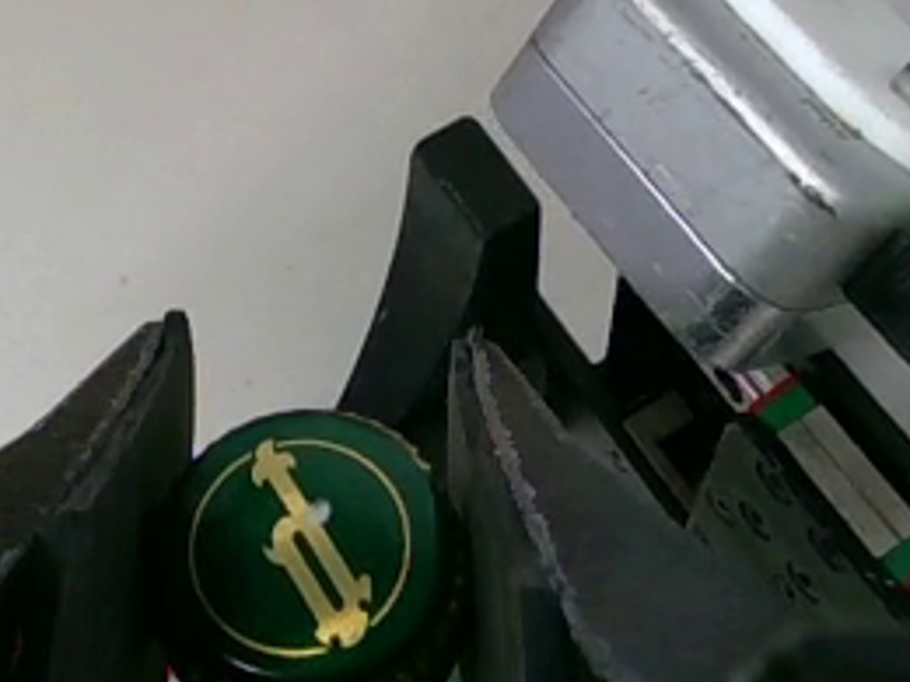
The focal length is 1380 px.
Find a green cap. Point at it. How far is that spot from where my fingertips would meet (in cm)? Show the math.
Where the fingertips would meet: pixel (328, 364), depth ≈ 14.9 cm
Green cap: pixel (313, 575), depth ≈ 11.5 cm
Forward = object depth − fingertip depth = 11.5 − 14.9 = -3.4 cm
Right of the fingertips ≈ 0.0 cm
Down from the fingertips ≈ 1.4 cm
Straight-line distance = √(forward² + right² + down²) = √((-3.4)² + 0.0² + 1.4²) = 3.7 cm
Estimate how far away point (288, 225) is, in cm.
57.3
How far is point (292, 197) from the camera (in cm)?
57.8
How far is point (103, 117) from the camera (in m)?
0.59
